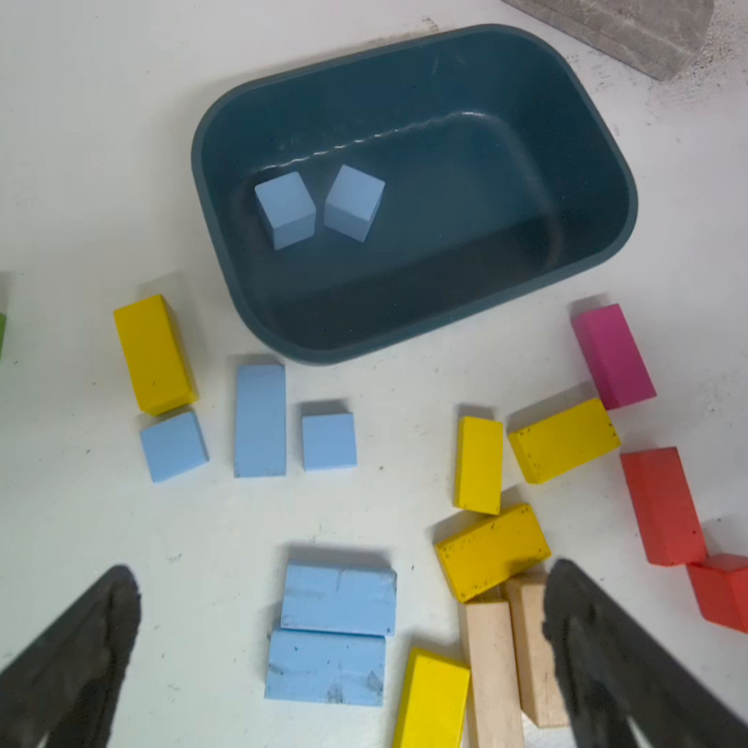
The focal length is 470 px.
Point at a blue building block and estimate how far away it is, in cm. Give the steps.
Location: (284, 196)
Opposite edges: (263, 219), (313, 200)
Apparent size = √((313 − 263)² + (219 − 200)²) = 53 px
Actual size ≈ 3.3 cm
Depth = focal length × actual size / apparent size = 470 × 3.3 / 53 = 29.3 cm
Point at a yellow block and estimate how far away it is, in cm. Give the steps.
Location: (153, 351)
Opposite edges: (137, 302), (170, 409)
Apparent size = √((170 − 137)² + (409 − 302)²) = 112 px
Actual size ≈ 6.1 cm
Depth = focal length × actual size / apparent size = 470 × 6.1 / 112 = 25.6 cm
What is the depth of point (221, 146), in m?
0.285
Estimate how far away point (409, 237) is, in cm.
32.7
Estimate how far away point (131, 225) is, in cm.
31.4
